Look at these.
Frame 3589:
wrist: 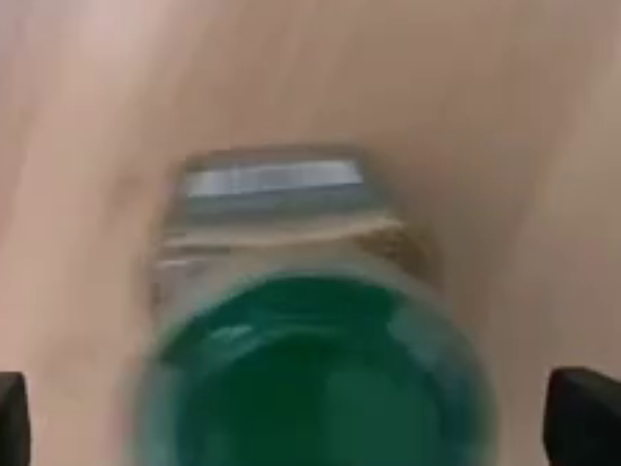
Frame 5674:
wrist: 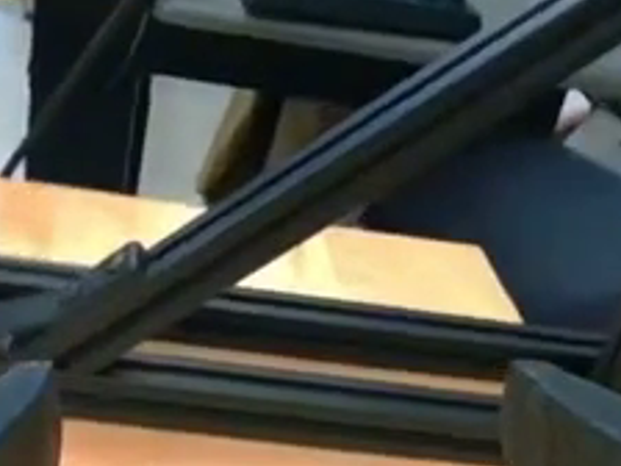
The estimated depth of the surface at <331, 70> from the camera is 23.6 inches.
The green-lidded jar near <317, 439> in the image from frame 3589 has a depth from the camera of 4.3 inches.
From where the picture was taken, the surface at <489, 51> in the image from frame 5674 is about 11.5 inches away.
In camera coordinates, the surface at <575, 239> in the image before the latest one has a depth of 8.6 inches.
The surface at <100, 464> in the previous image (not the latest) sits 8.8 inches from the camera.
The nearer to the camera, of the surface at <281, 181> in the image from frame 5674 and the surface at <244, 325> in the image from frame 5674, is the surface at <281, 181> in the image from frame 5674.
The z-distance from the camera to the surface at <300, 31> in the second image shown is 23.1 inches.
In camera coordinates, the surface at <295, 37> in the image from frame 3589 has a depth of 7.9 inches.
